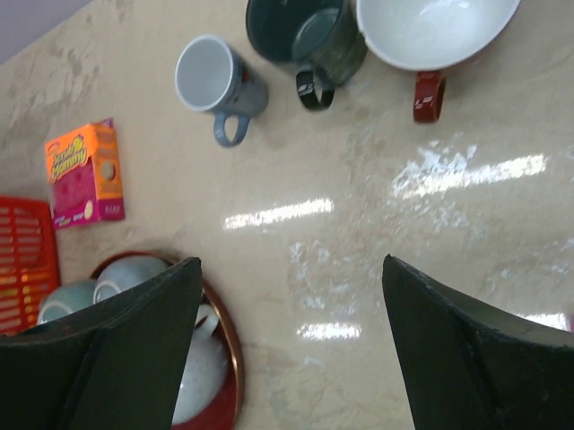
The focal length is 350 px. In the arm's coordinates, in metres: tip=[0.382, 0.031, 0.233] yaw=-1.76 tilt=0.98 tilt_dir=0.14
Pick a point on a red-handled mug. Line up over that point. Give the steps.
Red-handled mug: pixel (430, 26)
Spot straight below the gripper: (391, 244)
Error right in the picture ≈ 0.043 m
Error up in the picture ≈ 0.191 m
Picture right, in the arm's axes = (cos(yaw), sin(yaw)) = (cos(-1.76), sin(-1.76)) = (-0.188, -0.982)
Picture up, in the arm's axes = (-sin(yaw), cos(yaw)) = (0.982, -0.188)
Move = error right × picture right + error up × picture up = 0.043 × (-0.188, -0.982) + 0.191 × (0.982, -0.188) = (0.179, -0.078) m
New position = tip + move = (0.382, 0.031) + (0.179, -0.078) = (0.561, -0.047) m
Distance to move = √(0.179² + (-0.078)²) = 0.195 m
Lined up to begin with (within 0.02 m)? 0.195 ≥ 0.02, so no
